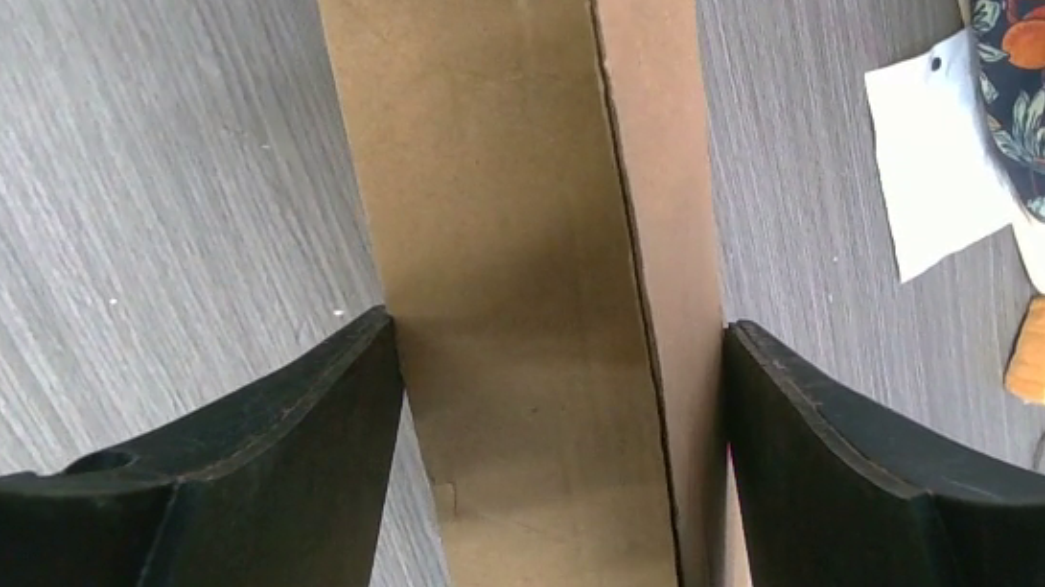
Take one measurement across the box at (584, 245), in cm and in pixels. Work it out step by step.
Real size ≈ 6.1 cm
Endpoints: (379, 264), (715, 233)
Size in the image = √((715 - 379)² + (264 - 233)²) = 337 px
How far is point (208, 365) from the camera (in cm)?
28.0
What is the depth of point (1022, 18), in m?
0.373
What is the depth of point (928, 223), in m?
0.427
